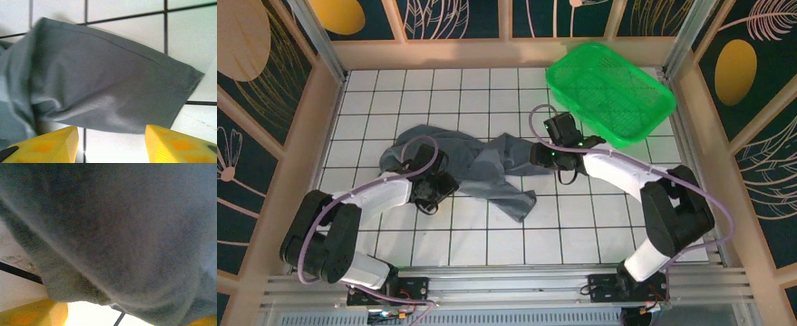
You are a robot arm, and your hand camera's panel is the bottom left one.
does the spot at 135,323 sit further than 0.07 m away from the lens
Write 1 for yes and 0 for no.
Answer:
1
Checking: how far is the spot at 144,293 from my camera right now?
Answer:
0.079 m
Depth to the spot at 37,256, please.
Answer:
0.074 m
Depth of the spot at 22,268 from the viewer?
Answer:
0.077 m
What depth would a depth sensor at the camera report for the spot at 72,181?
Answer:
0.070 m
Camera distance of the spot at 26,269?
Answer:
0.077 m
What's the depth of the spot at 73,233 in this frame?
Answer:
0.073 m
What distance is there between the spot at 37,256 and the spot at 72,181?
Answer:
0.039 m
